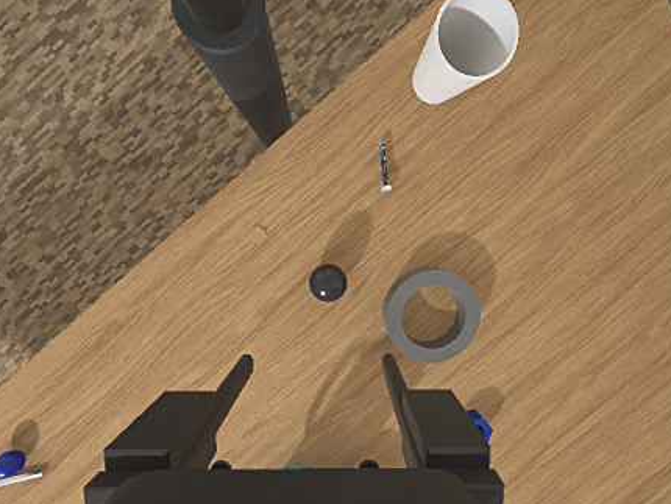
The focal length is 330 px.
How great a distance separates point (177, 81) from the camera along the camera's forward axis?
1.037 m

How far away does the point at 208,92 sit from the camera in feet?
3.430

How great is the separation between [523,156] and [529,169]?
0.017 m

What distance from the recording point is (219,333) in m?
0.389

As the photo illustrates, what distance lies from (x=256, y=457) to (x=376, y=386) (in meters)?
0.175

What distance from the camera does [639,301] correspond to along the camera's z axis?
16.52 inches

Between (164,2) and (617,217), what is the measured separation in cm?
124.7

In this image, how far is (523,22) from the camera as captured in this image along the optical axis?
372 millimetres

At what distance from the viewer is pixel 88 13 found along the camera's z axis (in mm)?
1002

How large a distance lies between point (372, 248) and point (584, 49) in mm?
329

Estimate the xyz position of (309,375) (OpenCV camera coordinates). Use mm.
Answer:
(-31, 152, 402)

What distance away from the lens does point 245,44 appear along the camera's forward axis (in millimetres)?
340

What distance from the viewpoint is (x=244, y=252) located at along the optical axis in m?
0.380

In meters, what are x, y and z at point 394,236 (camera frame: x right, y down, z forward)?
(0.069, -0.017, 0.389)
